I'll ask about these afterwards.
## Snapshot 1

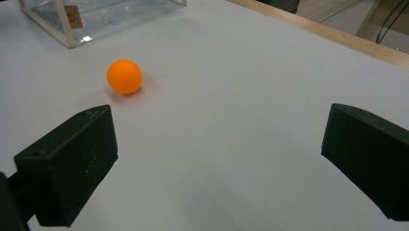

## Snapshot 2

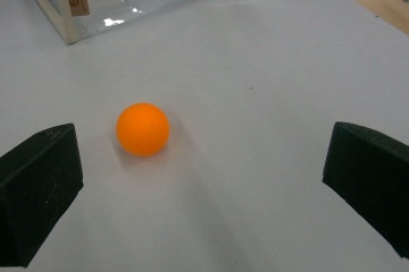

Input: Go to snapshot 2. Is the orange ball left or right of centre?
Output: Left
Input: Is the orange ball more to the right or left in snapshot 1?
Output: Left
